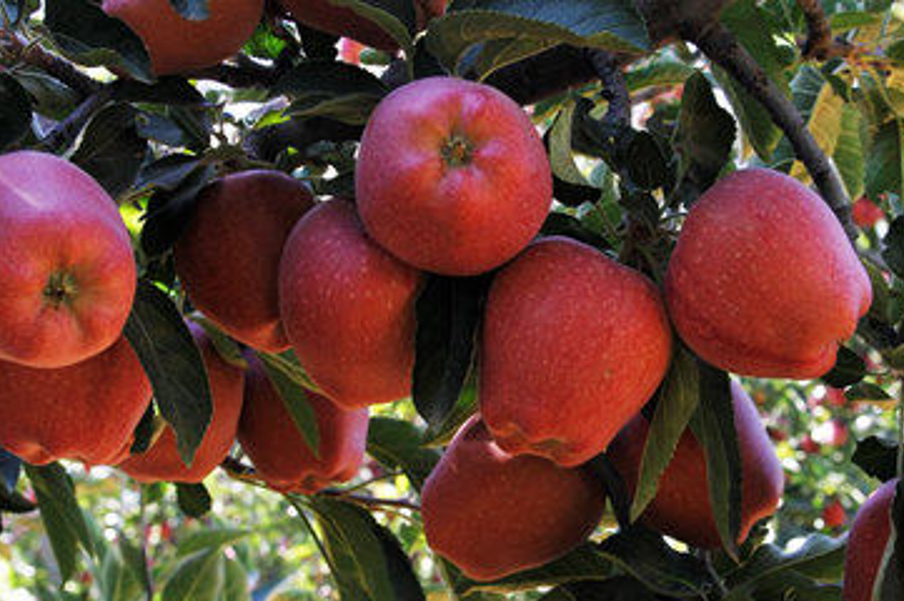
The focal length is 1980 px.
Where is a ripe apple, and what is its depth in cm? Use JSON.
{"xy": [569, 351], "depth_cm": 71.0}
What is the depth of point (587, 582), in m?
0.896
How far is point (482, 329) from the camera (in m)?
0.744
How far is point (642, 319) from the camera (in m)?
0.726
